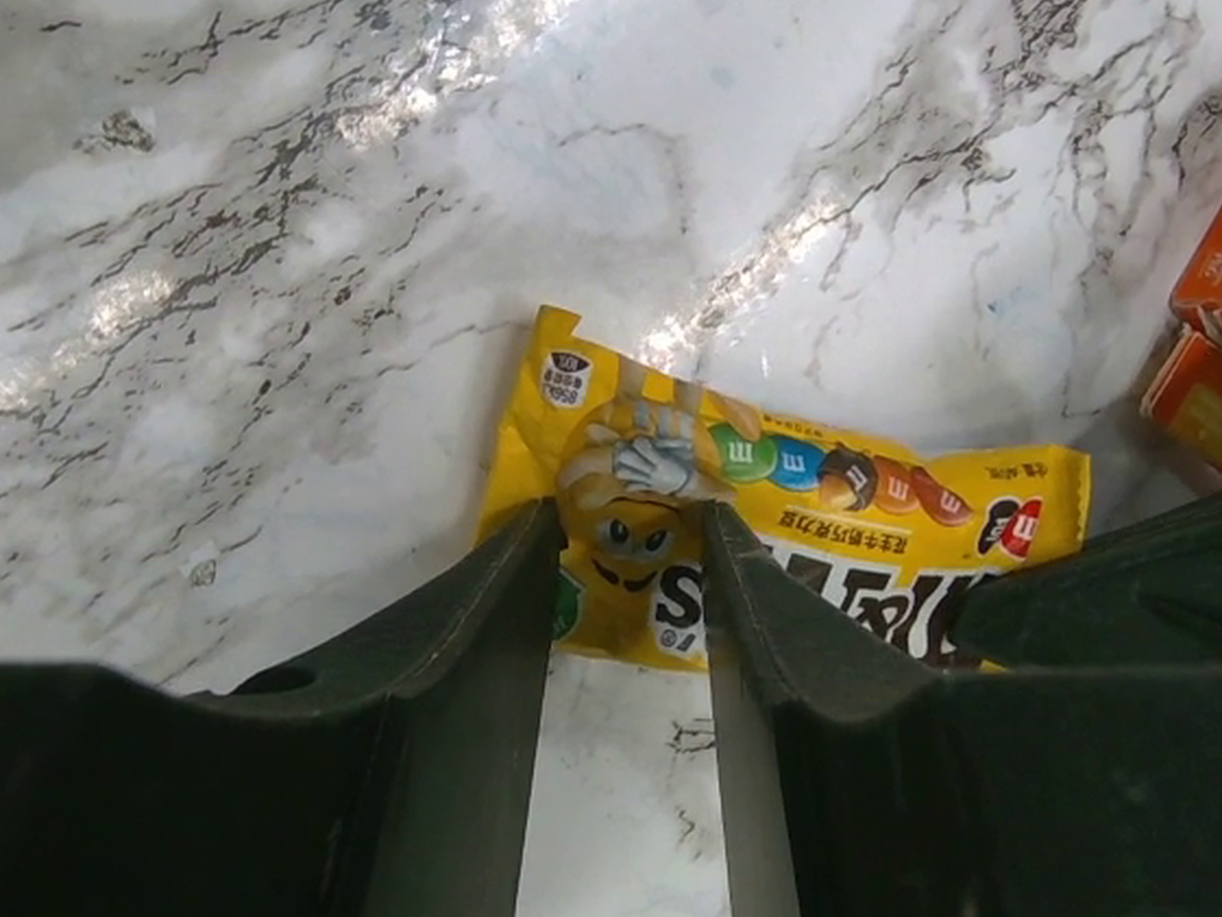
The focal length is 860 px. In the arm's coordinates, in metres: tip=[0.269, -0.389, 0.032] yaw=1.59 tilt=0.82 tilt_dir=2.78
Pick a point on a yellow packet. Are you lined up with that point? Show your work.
Yellow packet: pixel (885, 530)
Where the gripper would land if it went straight down: (625, 523)
Offset right in the picture: about 0.048 m
Offset up in the picture: about -0.004 m
Picture right, in the arm's axes = (cos(yaw), sin(yaw)) = (cos(1.59), sin(1.59)) = (-0.019, 1.000)
Picture up, in the arm's axes = (-sin(yaw), cos(yaw)) = (-1.000, -0.019)
Move = offset right * picture right + offset up * picture up = 0.048 * (-0.019, 1.000) + (-0.004) * (-1.000, -0.019) = (0.003, 0.048) m
Goal = tip + move = (0.269, -0.389) + (0.003, 0.048) = (0.272, -0.341) m
Length of the move = sqrt(0.003^2 + 0.048^2) = 0.048 m
Lined up (within 0.02 m)? 0.048 >= 0.02, so no
